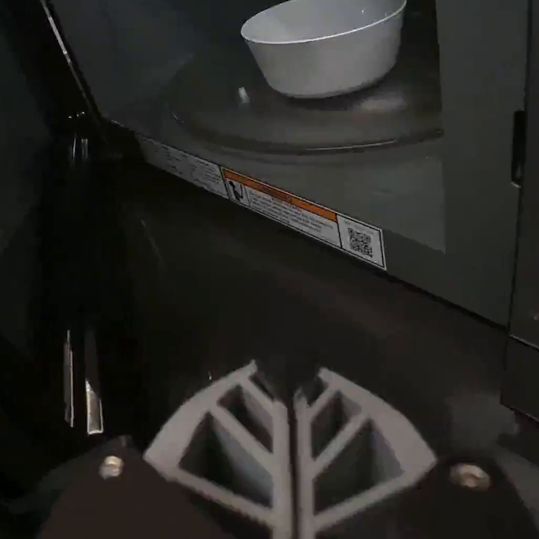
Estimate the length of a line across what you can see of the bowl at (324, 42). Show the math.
Actual span ≈ 10.0 cm
Opposite edges: (255, 59), (402, 28)
Span in pixels = √((402 − 255)² + (59 − 28)²) = 150 px
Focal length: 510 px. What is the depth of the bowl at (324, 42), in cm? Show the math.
Distance from the camera = focal length × actual span / span in pixels = 510 × 10.0 / 150 = 34.0 cm
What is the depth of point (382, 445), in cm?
8.3
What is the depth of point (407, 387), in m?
0.231
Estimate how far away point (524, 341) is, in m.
0.170
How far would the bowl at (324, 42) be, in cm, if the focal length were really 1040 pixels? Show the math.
Distance from the camera = focal length × actual span / span in pixels = 1040 × 10.0 / 150 = 69.3 cm
